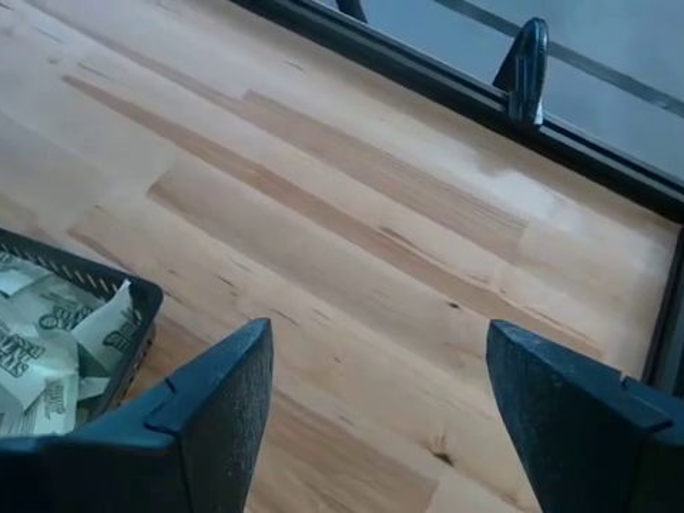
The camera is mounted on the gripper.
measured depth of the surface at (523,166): 34.2 centimeters
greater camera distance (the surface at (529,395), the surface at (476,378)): the surface at (476,378)
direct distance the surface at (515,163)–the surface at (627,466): 31.0 centimeters
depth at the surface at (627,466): 6.1 centimeters
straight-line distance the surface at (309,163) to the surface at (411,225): 8.4 centimeters
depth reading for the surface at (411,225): 31.2 centimeters
